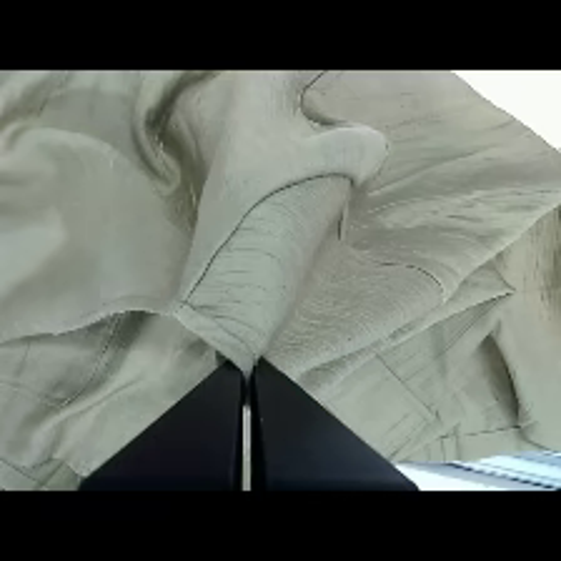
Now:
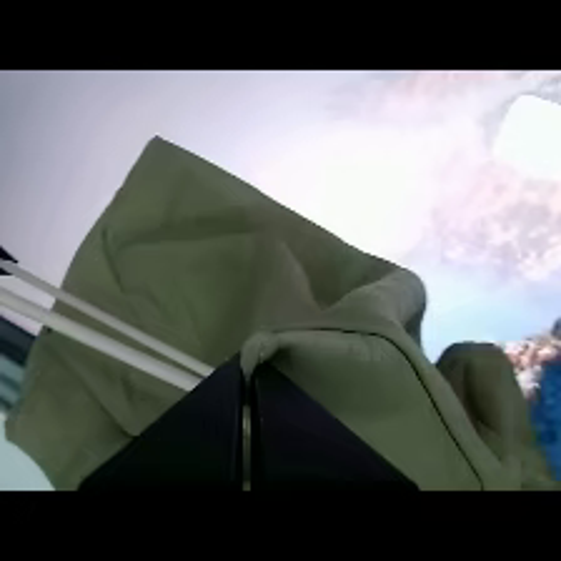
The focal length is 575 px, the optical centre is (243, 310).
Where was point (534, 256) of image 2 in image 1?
out of view
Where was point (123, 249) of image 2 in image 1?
out of view
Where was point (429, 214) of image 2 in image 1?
out of view
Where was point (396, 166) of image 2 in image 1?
out of view
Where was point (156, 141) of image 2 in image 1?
out of view
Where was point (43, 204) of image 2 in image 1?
out of view
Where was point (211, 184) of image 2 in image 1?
out of view
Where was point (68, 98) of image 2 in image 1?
out of view
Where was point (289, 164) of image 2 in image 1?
out of view
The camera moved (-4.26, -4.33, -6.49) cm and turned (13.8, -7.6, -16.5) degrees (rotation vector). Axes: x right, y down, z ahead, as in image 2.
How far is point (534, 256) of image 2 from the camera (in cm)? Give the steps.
Same point in image 1: out of view, so can't triangulate
Depth by eye ≈ 41.1 cm
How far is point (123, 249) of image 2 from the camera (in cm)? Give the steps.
Same point in image 1: out of view, so can't triangulate
Depth by eye ≈ 50.3 cm
